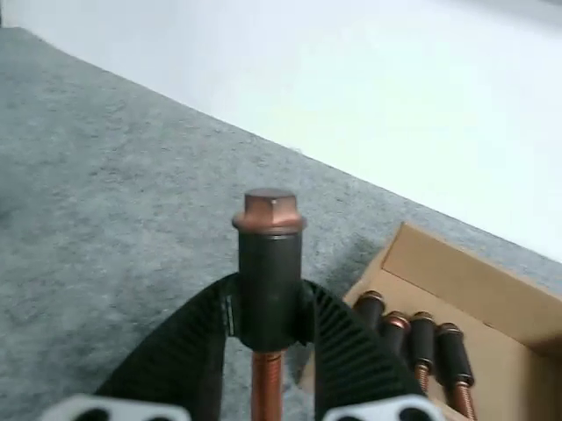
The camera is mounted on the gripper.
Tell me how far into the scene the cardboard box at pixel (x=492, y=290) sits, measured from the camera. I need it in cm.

30.3cm

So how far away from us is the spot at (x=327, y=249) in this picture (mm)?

347mm

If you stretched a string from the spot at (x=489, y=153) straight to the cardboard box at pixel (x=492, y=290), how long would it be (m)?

0.169m

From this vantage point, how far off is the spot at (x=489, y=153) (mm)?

410mm

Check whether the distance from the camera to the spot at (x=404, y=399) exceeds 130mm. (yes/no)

no

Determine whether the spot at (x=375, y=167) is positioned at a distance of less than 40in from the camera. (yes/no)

yes

